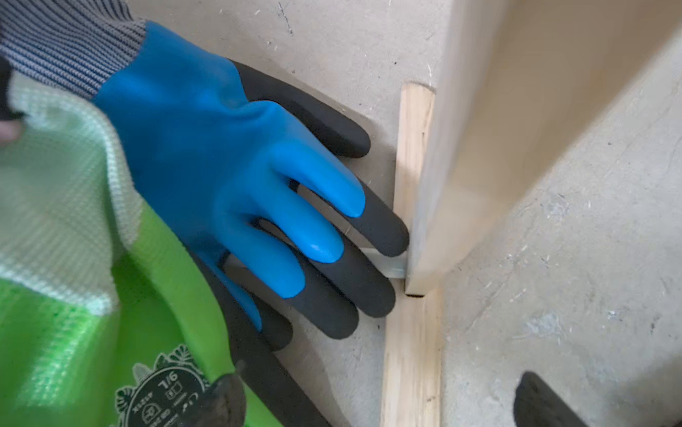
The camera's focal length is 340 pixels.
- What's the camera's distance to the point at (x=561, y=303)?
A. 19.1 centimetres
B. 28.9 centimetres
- A.
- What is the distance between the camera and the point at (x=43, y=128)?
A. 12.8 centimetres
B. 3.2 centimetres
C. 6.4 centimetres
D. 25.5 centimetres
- A.
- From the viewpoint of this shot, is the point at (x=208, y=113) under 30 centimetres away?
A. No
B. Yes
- B.
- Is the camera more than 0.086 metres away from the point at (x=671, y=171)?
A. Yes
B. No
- A.
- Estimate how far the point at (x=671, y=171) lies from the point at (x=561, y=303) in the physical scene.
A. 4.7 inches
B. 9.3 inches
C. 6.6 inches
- A.
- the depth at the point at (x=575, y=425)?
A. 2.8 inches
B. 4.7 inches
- A.
